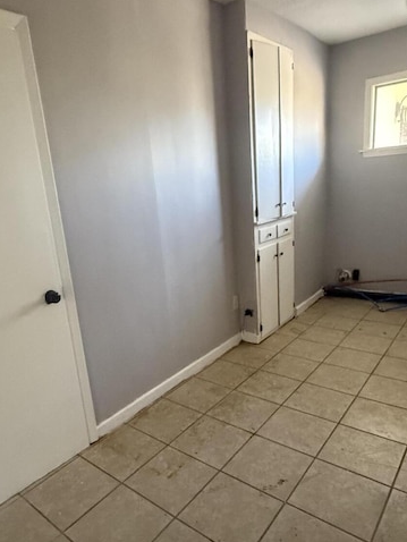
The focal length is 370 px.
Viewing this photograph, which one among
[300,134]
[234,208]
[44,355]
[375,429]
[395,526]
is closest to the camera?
[395,526]

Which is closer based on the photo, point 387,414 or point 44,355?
point 44,355

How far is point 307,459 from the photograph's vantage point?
187 cm

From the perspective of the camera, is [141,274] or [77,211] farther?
[141,274]

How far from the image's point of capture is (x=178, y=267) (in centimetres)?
257

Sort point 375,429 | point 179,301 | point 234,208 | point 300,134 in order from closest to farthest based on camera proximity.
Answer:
point 375,429
point 179,301
point 234,208
point 300,134

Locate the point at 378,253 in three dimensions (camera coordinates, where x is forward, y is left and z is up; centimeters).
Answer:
(420, -183, 16)

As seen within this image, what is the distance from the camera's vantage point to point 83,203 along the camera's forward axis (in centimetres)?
192

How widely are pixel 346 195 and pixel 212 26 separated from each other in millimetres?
2314

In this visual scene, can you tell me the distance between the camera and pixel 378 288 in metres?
4.24

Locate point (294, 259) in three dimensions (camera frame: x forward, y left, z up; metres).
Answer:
(3.72, -0.85, 0.09)

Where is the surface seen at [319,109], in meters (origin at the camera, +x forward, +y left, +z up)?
(4.02, -1.14, 1.61)

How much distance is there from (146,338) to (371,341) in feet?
6.33

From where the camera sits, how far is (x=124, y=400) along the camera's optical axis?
2.23 metres

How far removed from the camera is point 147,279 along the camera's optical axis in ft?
7.67

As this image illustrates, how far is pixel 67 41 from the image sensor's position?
1818mm

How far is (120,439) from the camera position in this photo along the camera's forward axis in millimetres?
2069

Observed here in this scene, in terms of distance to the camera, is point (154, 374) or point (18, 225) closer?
point (18, 225)

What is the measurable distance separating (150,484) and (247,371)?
1227 millimetres

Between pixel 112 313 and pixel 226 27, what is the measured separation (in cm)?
223

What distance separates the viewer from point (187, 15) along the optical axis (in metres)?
2.52

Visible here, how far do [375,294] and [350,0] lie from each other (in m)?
2.69

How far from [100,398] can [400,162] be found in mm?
3610
